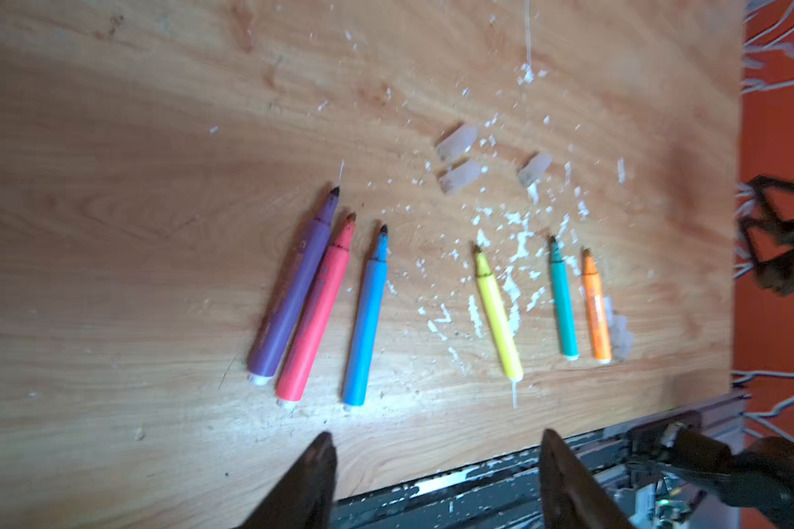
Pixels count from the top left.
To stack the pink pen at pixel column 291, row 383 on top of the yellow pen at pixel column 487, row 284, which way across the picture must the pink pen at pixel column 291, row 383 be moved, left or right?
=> right
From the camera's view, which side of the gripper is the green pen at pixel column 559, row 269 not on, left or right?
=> left
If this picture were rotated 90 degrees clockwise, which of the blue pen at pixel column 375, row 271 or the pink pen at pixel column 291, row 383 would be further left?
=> the pink pen
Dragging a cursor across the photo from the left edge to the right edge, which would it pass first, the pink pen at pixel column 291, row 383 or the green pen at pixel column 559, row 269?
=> the pink pen
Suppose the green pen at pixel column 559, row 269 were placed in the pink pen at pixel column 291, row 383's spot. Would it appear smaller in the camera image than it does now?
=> no
